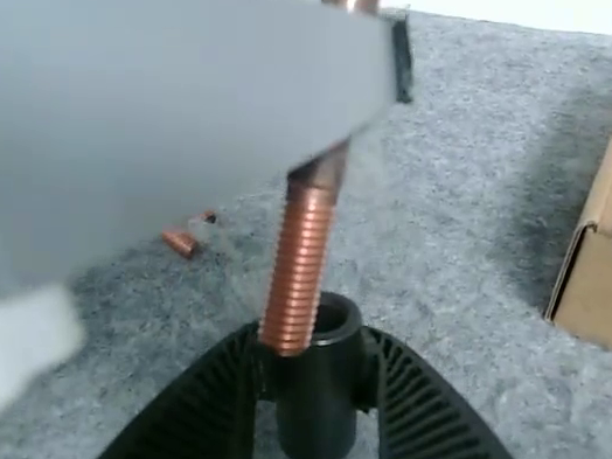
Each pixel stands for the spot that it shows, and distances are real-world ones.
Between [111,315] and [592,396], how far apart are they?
6.91 inches

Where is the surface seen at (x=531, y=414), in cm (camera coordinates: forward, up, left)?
(16.6, -6.0, -7.3)

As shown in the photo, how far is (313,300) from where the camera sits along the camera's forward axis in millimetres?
96

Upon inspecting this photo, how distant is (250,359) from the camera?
0.11m

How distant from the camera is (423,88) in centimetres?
32.6

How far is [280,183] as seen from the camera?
26.2cm

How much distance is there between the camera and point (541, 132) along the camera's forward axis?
282 mm

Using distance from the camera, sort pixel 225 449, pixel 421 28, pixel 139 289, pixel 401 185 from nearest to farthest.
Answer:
pixel 225 449, pixel 139 289, pixel 401 185, pixel 421 28

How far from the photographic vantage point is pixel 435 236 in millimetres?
229

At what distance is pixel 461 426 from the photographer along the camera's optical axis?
8.8 centimetres

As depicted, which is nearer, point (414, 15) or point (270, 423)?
point (270, 423)

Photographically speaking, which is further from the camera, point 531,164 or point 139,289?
point 531,164

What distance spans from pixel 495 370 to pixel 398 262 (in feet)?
0.20

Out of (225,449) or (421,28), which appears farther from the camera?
(421,28)

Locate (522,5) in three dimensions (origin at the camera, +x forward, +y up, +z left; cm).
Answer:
(38.3, 16.7, -16.1)

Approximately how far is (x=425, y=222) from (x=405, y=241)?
0.62 inches

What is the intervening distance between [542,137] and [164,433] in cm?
25.9

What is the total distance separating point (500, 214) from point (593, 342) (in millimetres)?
73

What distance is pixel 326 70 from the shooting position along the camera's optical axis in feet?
0.20

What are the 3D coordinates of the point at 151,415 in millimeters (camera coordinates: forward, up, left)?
(90, -31, 26)

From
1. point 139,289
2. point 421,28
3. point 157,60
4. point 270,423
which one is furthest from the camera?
point 421,28

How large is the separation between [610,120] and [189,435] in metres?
0.29

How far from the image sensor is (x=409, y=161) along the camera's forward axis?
0.886ft
